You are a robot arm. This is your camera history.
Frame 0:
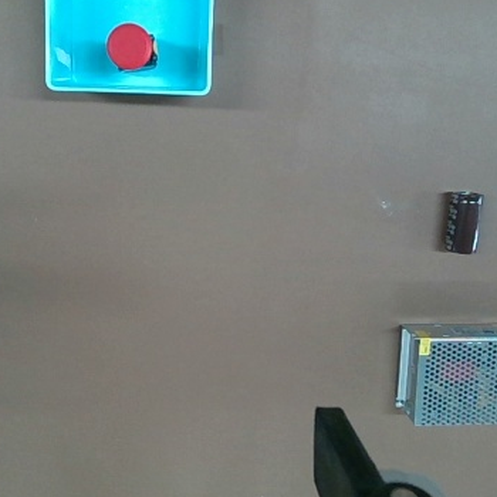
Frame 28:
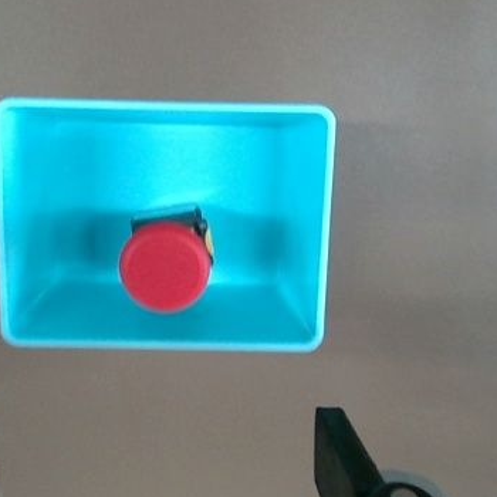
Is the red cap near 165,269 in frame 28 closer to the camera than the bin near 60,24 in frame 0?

Yes.

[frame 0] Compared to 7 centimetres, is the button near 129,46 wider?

No.

